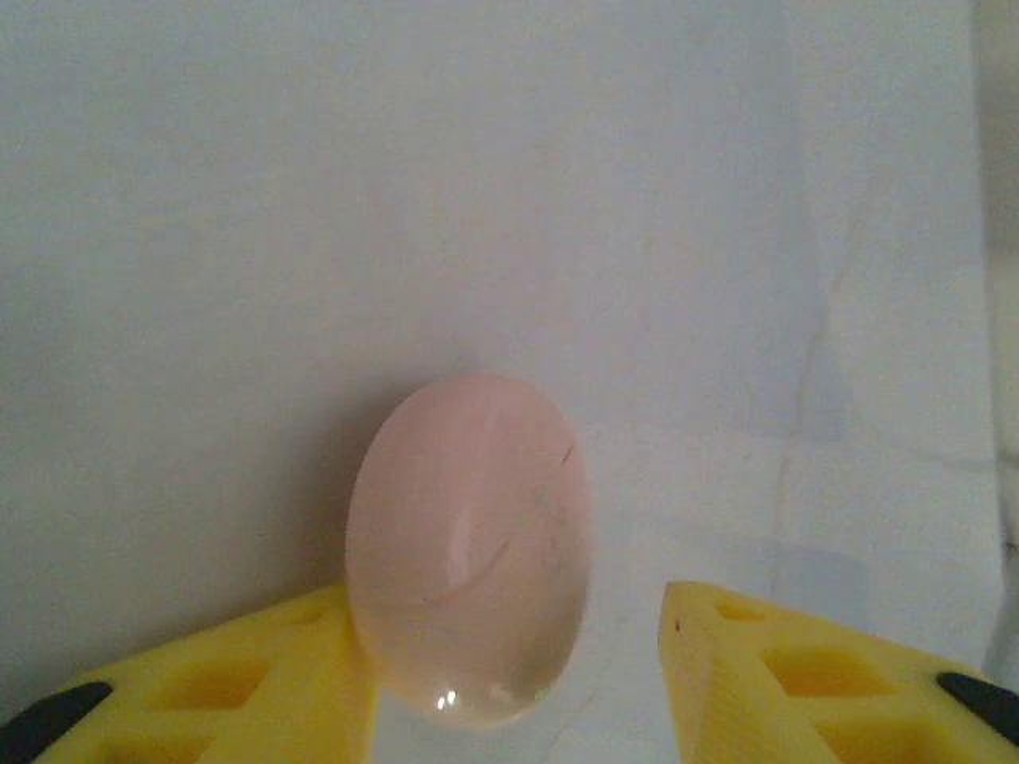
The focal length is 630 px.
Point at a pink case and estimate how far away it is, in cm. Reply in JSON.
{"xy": [470, 543], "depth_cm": 7.5}
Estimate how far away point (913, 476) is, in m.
0.29
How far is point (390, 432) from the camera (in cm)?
8.1
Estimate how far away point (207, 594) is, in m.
0.08
